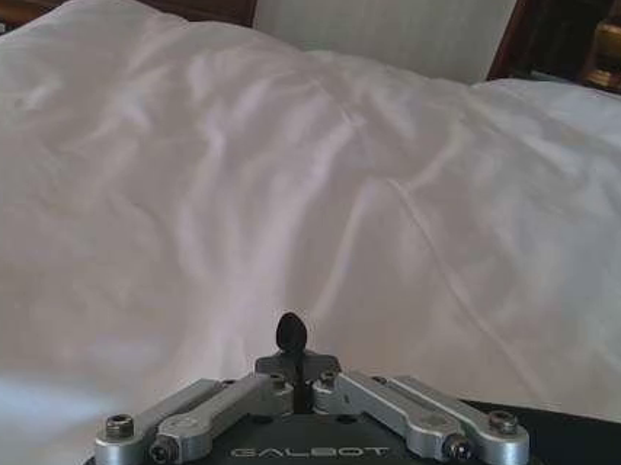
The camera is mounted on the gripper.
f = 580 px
I'd like the distance from the camera to point <173, 295>. (Unit: cm) Roughly is fine.
~35 cm

I'd like the distance from the camera to point <482, 378>. (Unit: cm) Roughly is fine.
~34 cm

I'd like the distance from the camera to point <130, 86>. (Unit: cm) Roughly is fine.
~69 cm

I'd like the distance from the camera to point <565, 21>. (Unit: cm) Roughly is fine.
~344 cm

I'd like the distance from the camera to point <147, 153>. (Unit: cm) Roughly is fine.
~51 cm

I'd like the distance from the camera to point <522, 61>. (Unit: cm) Roughly is fine.
~353 cm

